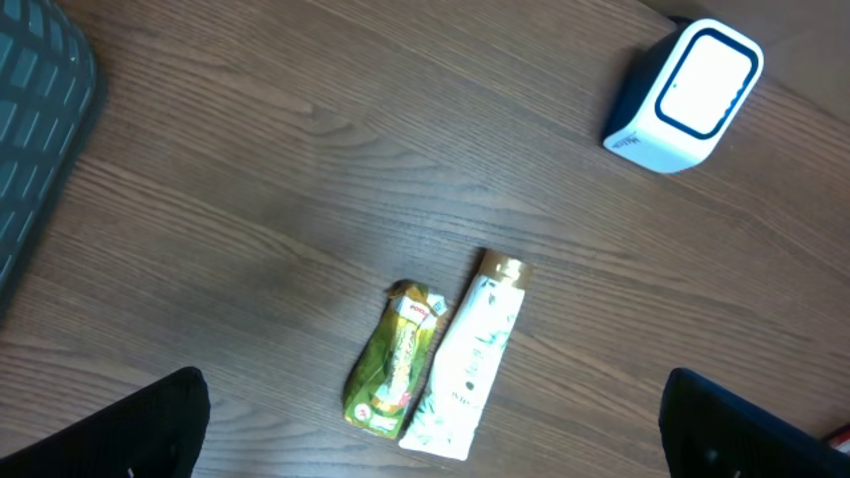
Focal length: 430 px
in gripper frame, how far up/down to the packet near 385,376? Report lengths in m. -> 0.201 meters down.
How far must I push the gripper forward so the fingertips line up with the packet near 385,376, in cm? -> Around 21.6 centimeters.
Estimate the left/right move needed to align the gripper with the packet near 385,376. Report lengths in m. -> 0.037 meters left.
